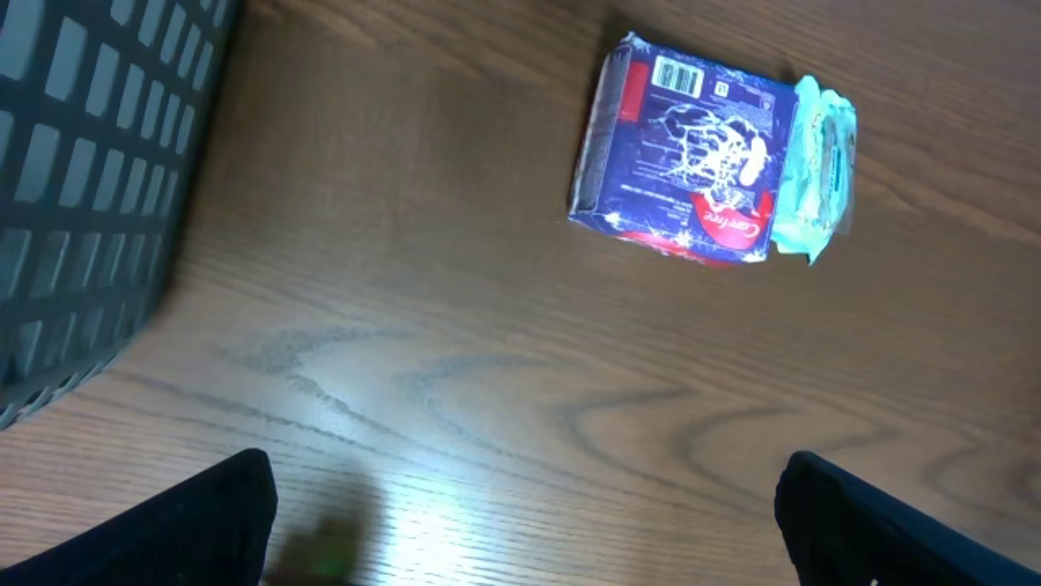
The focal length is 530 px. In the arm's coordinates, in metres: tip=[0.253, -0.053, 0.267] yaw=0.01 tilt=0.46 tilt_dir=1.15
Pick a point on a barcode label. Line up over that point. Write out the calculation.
Barcode label: pixel (677, 75)
Going straight down, the gripper lands at: (441, 326)
Error right in the image ≈ 0.142 m
Error up in the image ≈ 0.162 m
Image right, in the arm's axes = (cos(yaw), sin(yaw)) = (cos(0.01), sin(0.01)) = (1.000, 0.010)
Image up, in the arm's axes = (-sin(yaw), cos(yaw)) = (-0.010, 1.000)
Move = error right × image right + error up × image up = 0.142 × (1.000, 0.010) + 0.162 × (-0.010, 1.000) = (0.140, 0.163) m
New position = tip + move = (0.253, -0.053) + (0.140, 0.163) = (0.393, 0.110) m
Distance to move = √(0.140² + 0.163²) = 0.215 m
Lined up before moving (within 0.02 m)? 0.215 ≥ 0.02, so no
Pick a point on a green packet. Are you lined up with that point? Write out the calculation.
Green packet: pixel (815, 194)
Going straight down, the gripper lands at: (441, 326)
Error right in the image ≈ 0.254 m
Error up in the image ≈ 0.093 m
Image right, in the arm's axes = (cos(yaw), sin(yaw)) = (cos(0.01), sin(0.01)) = (1.000, 0.010)
Image up, in the arm's axes = (-sin(yaw), cos(yaw)) = (-0.010, 1.000)
Move = error right × image right + error up × image up = 0.254 × (1.000, 0.010) + 0.093 × (-0.010, 1.000) = (0.253, 0.096) m
New position = tip + move = (0.253, -0.053) + (0.253, 0.096) = (0.506, 0.043) m
Distance to move = √(0.253² + 0.096²) = 0.271 m
Lined up (within 0.02 m)? 0.271 ≥ 0.02, so no
